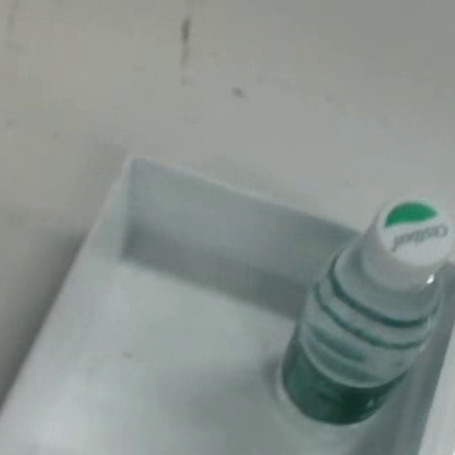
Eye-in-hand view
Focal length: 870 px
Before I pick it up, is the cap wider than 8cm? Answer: no
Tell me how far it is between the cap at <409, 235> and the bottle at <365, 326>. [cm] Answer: ~5.3cm
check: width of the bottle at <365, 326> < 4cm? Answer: no
